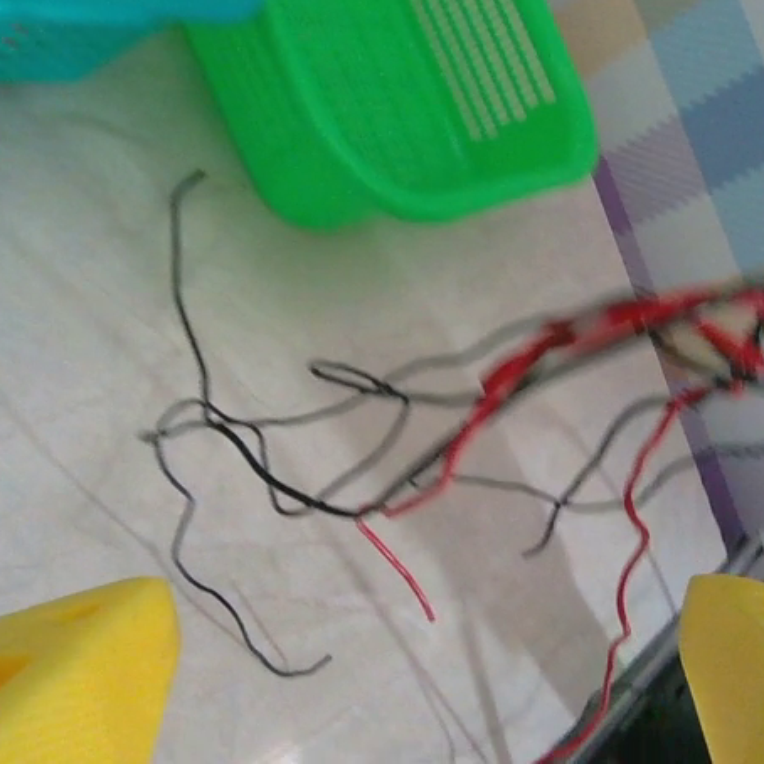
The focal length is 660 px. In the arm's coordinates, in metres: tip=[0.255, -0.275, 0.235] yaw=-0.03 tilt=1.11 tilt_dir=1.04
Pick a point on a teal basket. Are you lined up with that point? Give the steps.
Teal basket: at (53, 15)
Spot straight below the gripper: (10, 655)
Gap right in the image ≈ -0.058 m, after correcting for the viewing angle (in raw pixels, the point is right of the landing spot)
Gap up in the image ≈ 0.174 m
Image right, in the arm's axes = (cos(yaw), sin(yaw)) = (cos(-0.03), sin(-0.03)) = (1.000, -0.030)
Image up, in the arm's axes = (-sin(yaw), cos(yaw)) = (0.030, 1.000)
Move = gap right · image right + gap up · image up = -0.058 · (1.000, -0.030) + 0.174 · (0.030, 1.000) = (-0.053, 0.176) m
Goal = tip + move = (0.255, -0.275) + (-0.053, 0.176) = (0.202, -0.099) m
Distance to move = √((-0.053)² + 0.176²) = 0.184 m
Lined up (within 0.02 m)? 0.184 ≥ 0.02, so no
